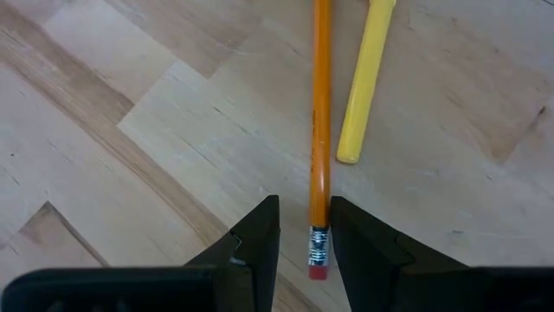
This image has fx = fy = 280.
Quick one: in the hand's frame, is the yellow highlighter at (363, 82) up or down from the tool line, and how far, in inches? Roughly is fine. 2 in up
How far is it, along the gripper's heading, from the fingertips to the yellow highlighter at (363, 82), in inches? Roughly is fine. 1 in
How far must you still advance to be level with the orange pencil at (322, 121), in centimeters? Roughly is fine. 2 cm
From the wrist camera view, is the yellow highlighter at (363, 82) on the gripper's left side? no
